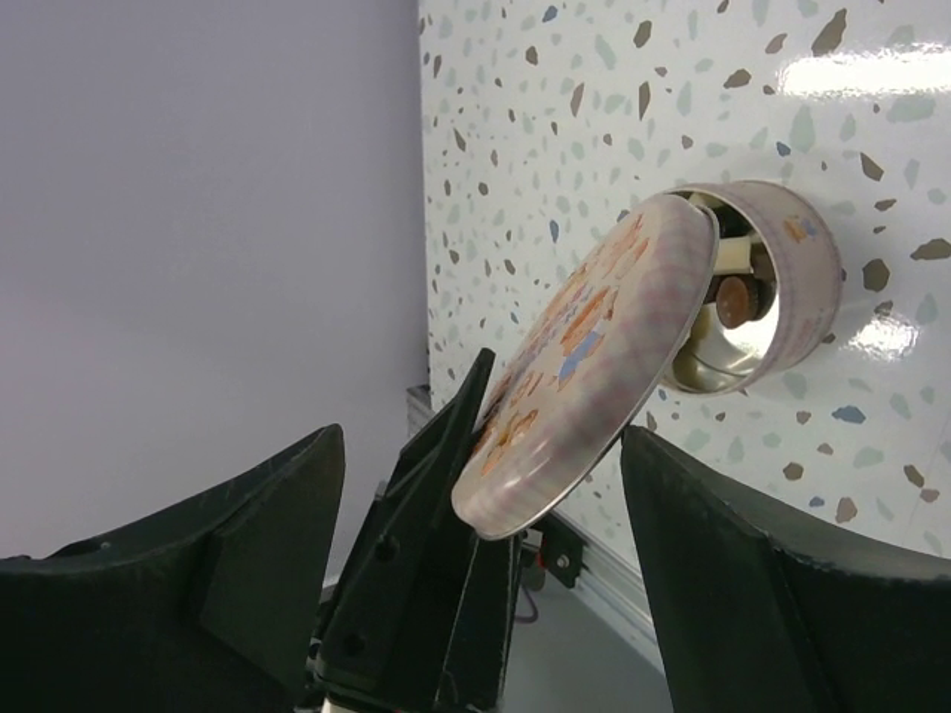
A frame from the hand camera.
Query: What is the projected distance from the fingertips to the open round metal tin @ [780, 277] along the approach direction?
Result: 0.159 meters
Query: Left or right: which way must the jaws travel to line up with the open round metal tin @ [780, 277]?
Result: right
